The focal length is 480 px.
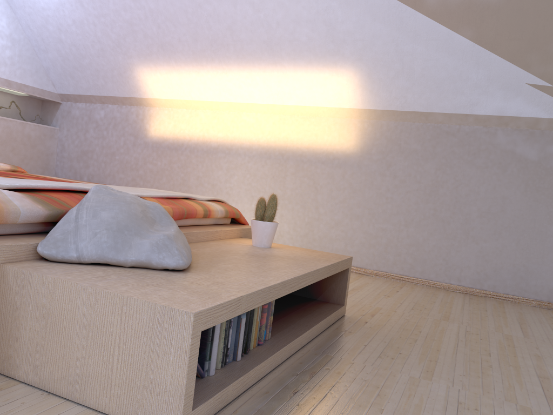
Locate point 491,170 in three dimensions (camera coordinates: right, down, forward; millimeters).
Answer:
(1569, -270, 3492)

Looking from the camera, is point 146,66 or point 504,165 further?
point 146,66

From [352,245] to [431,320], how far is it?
1343 mm

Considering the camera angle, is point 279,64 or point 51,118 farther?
point 51,118

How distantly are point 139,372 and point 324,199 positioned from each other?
296cm

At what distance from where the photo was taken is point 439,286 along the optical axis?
3.60 m

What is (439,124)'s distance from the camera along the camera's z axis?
3.64 metres

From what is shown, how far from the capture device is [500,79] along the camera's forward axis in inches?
127

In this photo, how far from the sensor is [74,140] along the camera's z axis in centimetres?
506

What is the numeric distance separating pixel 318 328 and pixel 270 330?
14.3 inches

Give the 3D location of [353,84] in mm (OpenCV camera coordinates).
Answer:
(595, -944, 3679)

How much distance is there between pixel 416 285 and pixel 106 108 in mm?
3471

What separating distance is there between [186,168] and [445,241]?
240cm

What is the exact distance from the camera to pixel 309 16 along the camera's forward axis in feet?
11.3

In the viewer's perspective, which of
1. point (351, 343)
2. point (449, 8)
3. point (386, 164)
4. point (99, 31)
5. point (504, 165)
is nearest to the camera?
point (351, 343)

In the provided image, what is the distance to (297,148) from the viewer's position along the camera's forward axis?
408cm

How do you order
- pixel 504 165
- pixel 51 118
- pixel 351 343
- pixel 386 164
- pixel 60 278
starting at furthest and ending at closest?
pixel 51 118
pixel 386 164
pixel 504 165
pixel 351 343
pixel 60 278

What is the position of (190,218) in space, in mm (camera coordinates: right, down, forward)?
(-436, 56, 2425)

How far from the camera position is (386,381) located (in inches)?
64.6

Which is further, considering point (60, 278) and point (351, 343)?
point (351, 343)

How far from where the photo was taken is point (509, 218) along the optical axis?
3.45 meters

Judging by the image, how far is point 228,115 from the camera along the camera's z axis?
435 centimetres

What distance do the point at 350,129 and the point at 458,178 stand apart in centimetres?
93
